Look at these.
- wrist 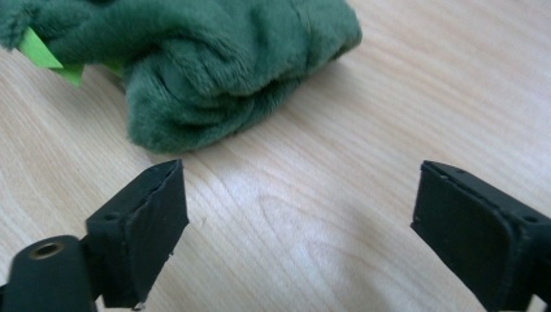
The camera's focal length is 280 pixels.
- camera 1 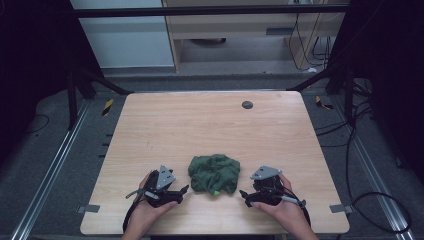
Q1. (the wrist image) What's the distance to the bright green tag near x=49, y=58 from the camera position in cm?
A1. 10.9 cm

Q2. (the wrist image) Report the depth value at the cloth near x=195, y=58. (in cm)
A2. 9.9 cm

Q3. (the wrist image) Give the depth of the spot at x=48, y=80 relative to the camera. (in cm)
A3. 14.6 cm

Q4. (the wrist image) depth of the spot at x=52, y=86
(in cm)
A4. 14.5 cm

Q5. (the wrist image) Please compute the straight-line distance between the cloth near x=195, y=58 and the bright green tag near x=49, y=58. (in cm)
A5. 6.0 cm

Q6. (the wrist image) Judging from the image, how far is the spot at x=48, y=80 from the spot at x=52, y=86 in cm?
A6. 0.5 cm

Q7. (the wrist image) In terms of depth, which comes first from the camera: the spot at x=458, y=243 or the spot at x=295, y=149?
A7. the spot at x=458, y=243

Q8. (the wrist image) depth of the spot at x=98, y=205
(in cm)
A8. 12.0 cm

